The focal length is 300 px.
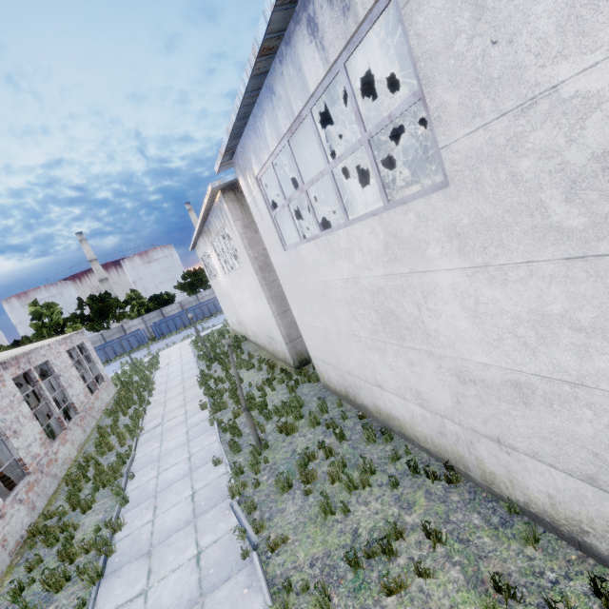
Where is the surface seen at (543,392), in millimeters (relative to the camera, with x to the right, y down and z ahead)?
(2703, 994, 3439)

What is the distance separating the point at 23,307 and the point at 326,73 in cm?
8549

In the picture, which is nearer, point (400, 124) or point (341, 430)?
point (341, 430)

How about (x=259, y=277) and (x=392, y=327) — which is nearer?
(x=392, y=327)

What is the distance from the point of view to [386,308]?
540 centimetres

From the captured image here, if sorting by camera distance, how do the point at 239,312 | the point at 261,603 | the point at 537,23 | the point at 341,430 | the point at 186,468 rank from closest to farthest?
the point at 537,23 < the point at 261,603 < the point at 341,430 < the point at 186,468 < the point at 239,312

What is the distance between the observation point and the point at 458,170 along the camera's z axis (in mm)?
3230

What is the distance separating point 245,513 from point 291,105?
8211 millimetres

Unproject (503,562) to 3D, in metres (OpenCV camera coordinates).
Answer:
(2.69, 3.49, 4.11)

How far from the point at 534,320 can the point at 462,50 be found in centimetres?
267

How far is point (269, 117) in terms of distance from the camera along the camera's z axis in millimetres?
6160

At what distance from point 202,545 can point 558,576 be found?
603cm

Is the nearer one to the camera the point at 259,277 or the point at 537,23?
the point at 537,23

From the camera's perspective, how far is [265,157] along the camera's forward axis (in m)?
7.07

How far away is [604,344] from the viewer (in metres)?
2.73

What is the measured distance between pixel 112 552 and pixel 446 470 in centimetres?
761

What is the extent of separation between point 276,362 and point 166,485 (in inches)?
289

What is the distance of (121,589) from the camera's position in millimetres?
5949

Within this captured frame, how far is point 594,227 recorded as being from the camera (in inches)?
96.5

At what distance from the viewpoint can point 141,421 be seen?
14.1 m

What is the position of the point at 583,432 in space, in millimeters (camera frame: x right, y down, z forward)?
(2965, 1359, 3232)

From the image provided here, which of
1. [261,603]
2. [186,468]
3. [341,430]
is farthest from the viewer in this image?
[186,468]

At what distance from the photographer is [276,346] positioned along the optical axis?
14.6 meters
